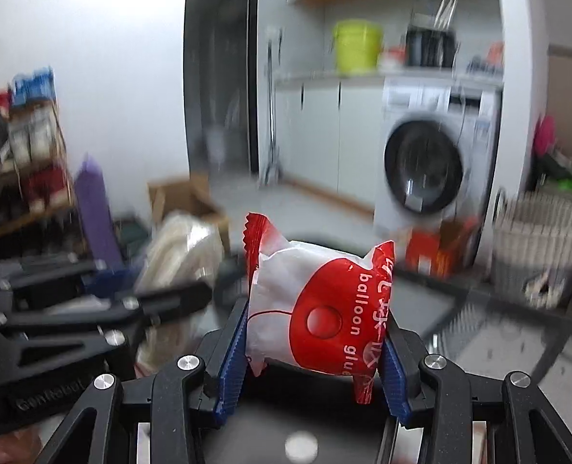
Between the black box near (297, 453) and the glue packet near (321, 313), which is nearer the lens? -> glue packet
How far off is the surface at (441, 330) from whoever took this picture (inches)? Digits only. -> 14.0
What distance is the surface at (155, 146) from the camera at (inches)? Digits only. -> 51.0
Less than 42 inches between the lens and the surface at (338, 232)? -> No
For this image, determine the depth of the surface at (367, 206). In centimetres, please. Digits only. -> 169.1
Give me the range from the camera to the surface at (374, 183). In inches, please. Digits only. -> 62.4
